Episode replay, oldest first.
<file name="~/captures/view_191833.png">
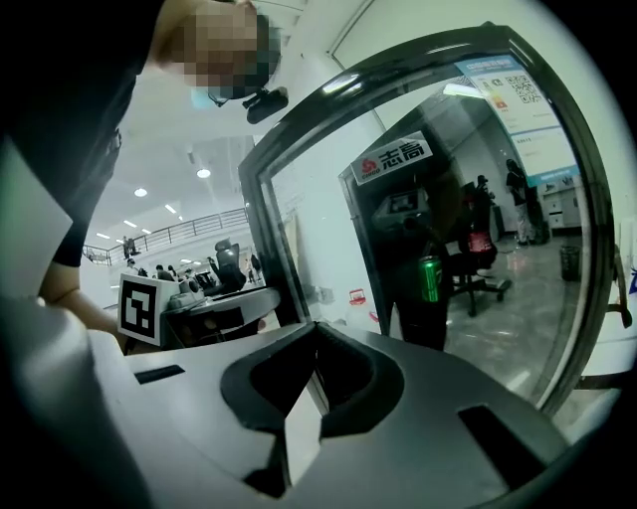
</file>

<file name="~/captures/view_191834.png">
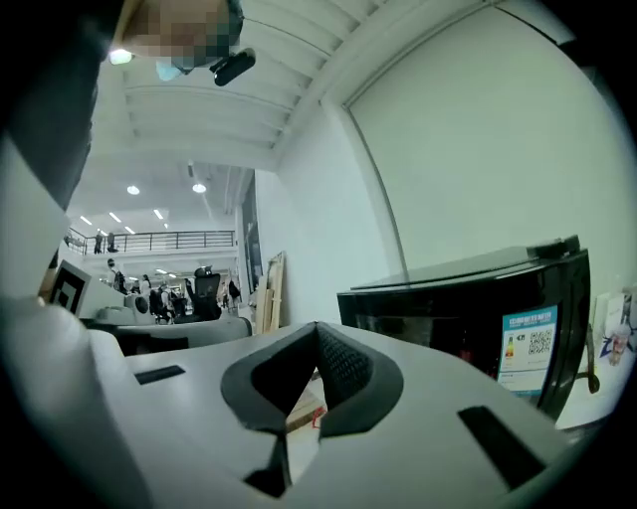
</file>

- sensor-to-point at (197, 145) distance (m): 1.30
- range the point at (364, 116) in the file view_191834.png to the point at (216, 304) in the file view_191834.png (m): 2.72
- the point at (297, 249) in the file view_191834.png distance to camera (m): 1.60
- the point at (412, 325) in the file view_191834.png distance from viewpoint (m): 0.19
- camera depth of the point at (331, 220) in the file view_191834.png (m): 1.14
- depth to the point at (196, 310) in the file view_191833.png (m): 0.12
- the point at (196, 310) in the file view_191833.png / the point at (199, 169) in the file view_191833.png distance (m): 7.32
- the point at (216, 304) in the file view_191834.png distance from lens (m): 1.79
